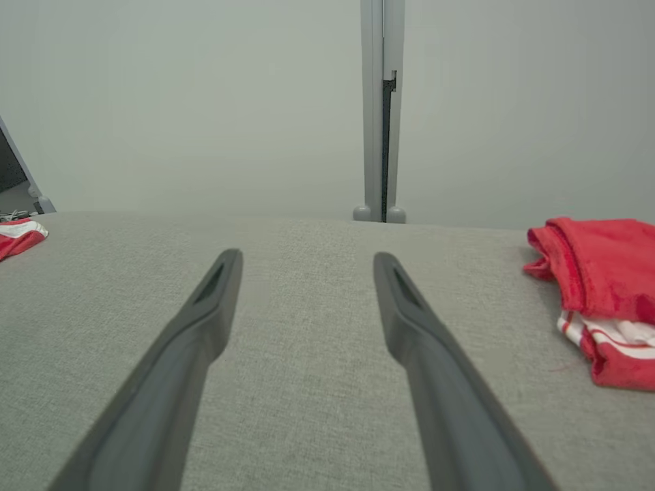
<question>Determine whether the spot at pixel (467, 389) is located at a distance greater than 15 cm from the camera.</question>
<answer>no</answer>
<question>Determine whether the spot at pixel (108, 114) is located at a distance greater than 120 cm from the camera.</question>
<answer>no</answer>
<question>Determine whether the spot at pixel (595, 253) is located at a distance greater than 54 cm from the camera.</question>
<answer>no</answer>
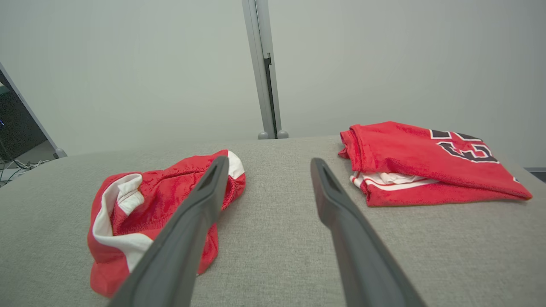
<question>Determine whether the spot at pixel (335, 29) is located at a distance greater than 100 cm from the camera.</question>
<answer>no</answer>
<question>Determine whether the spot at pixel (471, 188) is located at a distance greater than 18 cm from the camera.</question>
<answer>yes</answer>
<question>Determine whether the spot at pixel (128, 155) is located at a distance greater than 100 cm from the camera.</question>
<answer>no</answer>
